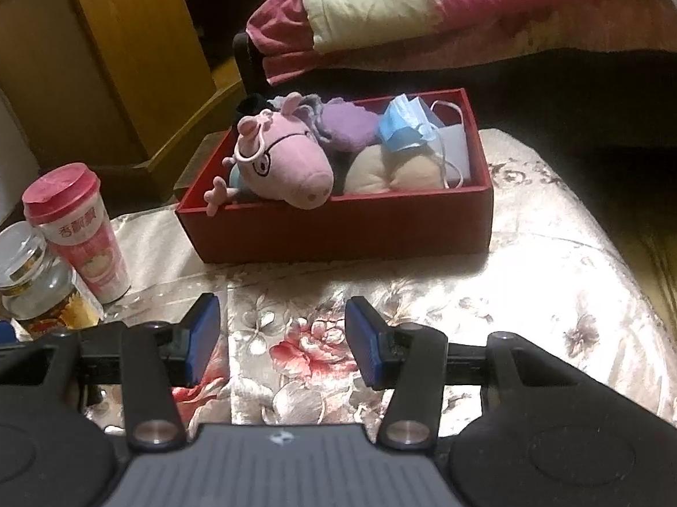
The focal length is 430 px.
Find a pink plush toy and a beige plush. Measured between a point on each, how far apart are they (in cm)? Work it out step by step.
Pink plush toy: at (282, 162), depth ≈ 32.1 cm
Beige plush: at (378, 171), depth ≈ 35.3 cm
Gap across the image ≈ 8.0 cm
Depth gap = 35.3 − 32.1 = 3.2 cm
Straight-line distance = √(gap across the image² + depth gap²) = √(8.0² + 3.2²) = 8.6 cm
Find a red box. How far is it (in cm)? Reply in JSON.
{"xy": [432, 222], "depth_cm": 32.7}
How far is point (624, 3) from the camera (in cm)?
37.5
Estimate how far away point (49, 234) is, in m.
0.350
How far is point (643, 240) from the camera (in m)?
0.528
